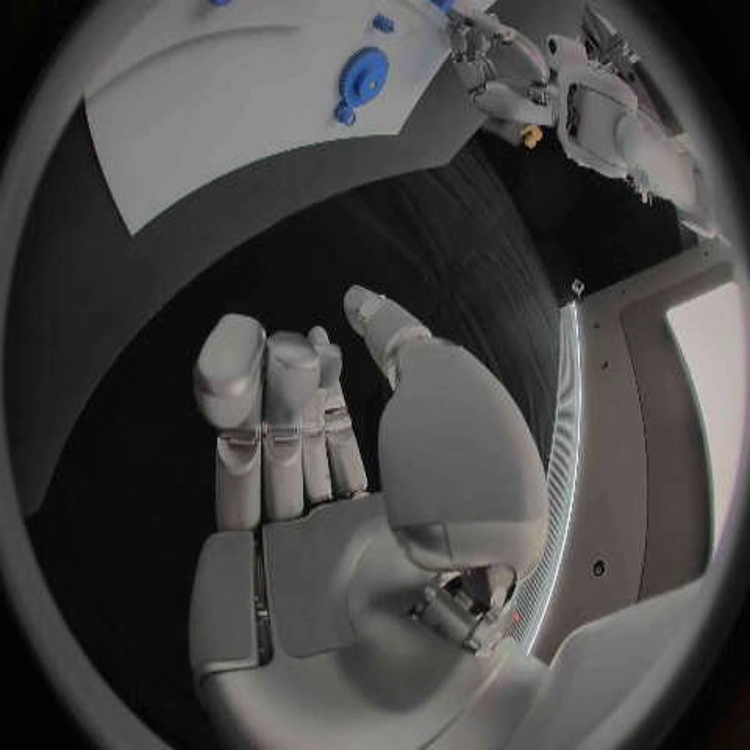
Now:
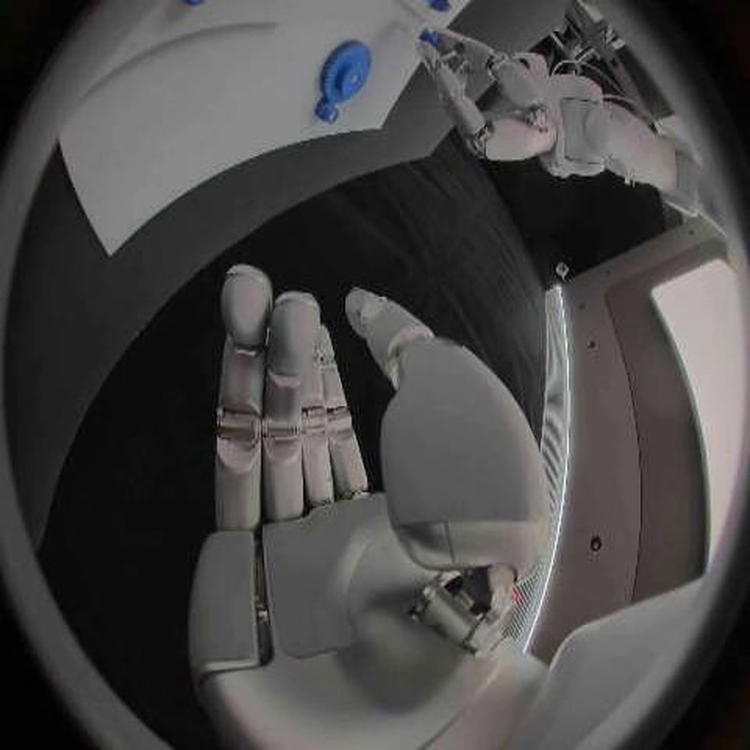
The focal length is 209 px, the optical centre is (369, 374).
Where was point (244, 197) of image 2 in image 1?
[263, 193]
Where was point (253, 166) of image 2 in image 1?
[273, 163]
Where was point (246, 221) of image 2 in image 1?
[264, 216]
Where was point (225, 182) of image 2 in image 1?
[245, 176]
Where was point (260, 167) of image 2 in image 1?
[279, 165]
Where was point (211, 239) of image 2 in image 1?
[229, 231]
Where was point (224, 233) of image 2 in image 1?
[242, 226]
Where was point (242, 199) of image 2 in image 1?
[261, 194]
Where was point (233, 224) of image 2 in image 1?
[251, 218]
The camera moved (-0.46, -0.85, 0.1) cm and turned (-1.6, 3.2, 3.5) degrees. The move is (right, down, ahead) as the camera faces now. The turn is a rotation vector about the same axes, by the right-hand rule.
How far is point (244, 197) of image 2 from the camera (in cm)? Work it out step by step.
In image 1: (263, 193)
Lens distortion: too large to triangulate
Depth by eye ≈ 18.5 cm
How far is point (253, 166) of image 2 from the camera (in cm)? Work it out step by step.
In image 1: (273, 163)
Lens distortion: too large to triangulate
Depth by eye ≈ 15.8 cm
